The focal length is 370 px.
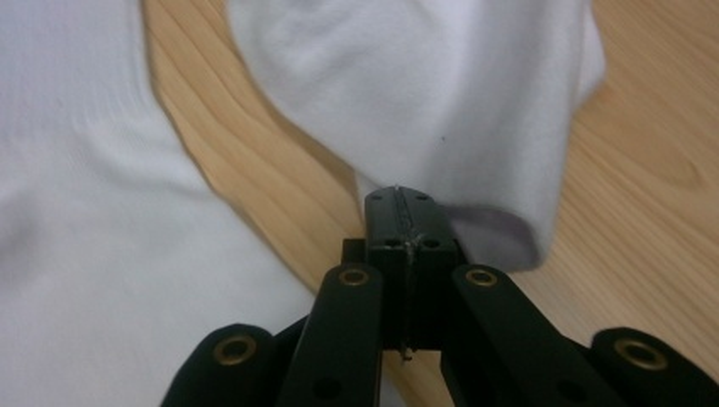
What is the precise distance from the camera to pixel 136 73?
12.1 centimetres

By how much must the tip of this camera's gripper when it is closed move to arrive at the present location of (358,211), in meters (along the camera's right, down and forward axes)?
(-0.009, -0.004, 0.005)

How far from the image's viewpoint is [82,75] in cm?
11.9

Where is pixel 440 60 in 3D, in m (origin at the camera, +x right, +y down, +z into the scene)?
(0.026, -0.047, 0.120)

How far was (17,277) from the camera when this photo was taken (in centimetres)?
10.3

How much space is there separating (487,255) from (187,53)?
4.68 inches

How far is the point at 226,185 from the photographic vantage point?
0.116 metres

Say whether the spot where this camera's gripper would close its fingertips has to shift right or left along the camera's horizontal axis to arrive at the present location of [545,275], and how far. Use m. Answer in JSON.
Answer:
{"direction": "right", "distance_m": 0.049}

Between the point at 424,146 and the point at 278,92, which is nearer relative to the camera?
the point at 424,146

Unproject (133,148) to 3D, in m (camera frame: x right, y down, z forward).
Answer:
(-0.070, -0.017, 0.113)

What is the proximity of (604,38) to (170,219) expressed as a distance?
0.559 ft

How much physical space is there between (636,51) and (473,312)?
0.142 metres

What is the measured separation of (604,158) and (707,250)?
0.143 ft

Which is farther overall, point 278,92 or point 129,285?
point 278,92

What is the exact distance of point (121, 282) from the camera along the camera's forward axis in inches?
4.11

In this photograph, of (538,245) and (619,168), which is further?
(619,168)

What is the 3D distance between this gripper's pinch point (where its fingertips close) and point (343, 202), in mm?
16

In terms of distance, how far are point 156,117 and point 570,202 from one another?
13.8 cm

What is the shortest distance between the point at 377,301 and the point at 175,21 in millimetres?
126

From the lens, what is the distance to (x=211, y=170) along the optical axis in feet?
0.384

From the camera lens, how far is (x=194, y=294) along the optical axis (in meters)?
0.106

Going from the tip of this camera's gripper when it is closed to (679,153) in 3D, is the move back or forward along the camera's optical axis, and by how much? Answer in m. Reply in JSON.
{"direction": "forward", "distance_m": 0.018}

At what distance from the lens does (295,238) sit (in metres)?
0.113

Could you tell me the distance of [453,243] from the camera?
7.8 centimetres

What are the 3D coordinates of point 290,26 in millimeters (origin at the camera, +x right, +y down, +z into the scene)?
(-25, -64, 134)
